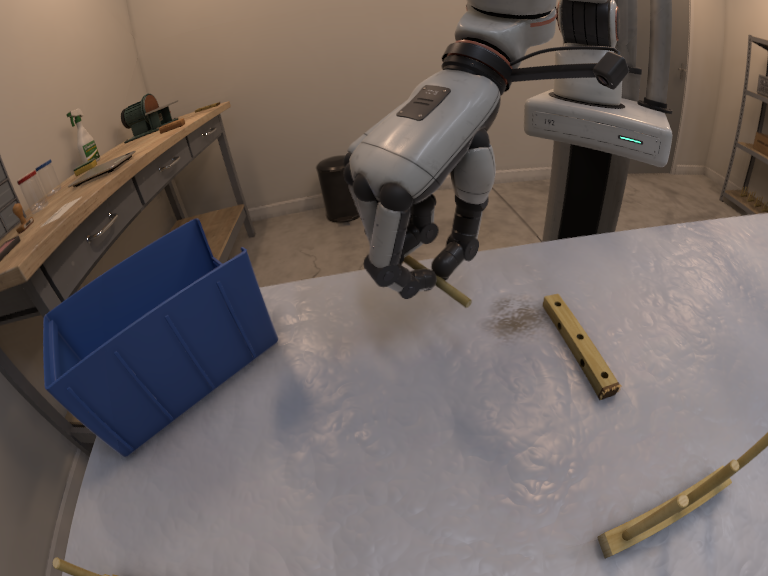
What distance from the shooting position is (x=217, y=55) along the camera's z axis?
1688 millimetres

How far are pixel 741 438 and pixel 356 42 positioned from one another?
231.0 cm

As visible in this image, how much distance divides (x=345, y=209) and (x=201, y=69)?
4.291 feet

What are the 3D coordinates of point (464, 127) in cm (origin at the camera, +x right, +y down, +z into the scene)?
(5.9, -11.8, 24.1)

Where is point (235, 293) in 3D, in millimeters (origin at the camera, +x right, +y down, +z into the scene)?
(-144, 5, 327)

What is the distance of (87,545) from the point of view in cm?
19.5

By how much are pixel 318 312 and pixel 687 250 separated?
23.26 inches

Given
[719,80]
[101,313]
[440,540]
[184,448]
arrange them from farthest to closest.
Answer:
[719,80]
[101,313]
[184,448]
[440,540]

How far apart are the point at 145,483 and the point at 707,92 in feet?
13.785

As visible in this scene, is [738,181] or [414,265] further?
[738,181]

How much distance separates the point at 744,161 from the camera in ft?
6.443

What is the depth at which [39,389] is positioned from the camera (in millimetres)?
824

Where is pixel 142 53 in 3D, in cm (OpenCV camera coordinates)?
(-151.8, -147.4, 155.1)

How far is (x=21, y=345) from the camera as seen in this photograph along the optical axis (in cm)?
77.8

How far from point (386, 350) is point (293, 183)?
216.2 centimetres

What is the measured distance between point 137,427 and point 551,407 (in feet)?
1.317

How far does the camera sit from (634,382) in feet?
0.957

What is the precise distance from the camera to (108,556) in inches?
7.56

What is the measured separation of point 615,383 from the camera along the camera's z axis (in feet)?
0.920

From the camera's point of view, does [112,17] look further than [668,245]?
Yes

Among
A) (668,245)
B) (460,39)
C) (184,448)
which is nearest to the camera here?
(460,39)

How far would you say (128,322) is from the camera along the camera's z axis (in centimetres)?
37.3
